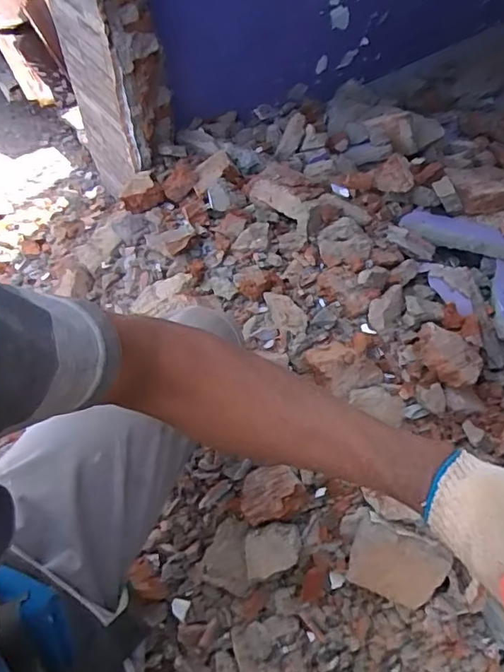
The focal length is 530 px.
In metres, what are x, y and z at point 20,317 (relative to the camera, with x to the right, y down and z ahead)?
(-0.133, -0.013, 0.312)

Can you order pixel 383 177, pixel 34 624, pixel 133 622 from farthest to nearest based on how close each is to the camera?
pixel 383 177 → pixel 133 622 → pixel 34 624

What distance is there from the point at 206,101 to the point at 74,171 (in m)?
0.41

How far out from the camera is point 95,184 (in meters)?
1.38

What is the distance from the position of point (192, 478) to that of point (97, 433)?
254mm

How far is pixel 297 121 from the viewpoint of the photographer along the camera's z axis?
0.99 metres

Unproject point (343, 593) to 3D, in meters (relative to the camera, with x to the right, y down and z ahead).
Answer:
(0.127, 0.342, 0.780)

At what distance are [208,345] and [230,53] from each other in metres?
1.05

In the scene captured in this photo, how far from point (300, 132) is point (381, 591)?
769mm

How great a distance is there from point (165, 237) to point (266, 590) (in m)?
0.56

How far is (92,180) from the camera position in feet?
4.53

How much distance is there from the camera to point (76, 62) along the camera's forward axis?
0.93 m

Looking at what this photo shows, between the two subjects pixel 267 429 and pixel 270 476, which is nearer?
pixel 267 429

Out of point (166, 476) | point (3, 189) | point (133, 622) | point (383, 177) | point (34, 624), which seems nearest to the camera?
point (34, 624)

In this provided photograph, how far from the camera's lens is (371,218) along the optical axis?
0.90m

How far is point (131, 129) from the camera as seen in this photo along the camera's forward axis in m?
0.93

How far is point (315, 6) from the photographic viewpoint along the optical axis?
1099 mm

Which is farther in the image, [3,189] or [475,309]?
[3,189]

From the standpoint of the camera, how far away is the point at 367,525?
2.443 ft

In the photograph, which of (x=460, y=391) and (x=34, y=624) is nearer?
(x=34, y=624)

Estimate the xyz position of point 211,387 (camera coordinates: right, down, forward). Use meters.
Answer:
(-0.030, 0.036, 0.415)

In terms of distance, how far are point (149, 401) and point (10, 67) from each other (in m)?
1.36

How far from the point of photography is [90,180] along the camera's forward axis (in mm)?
1385
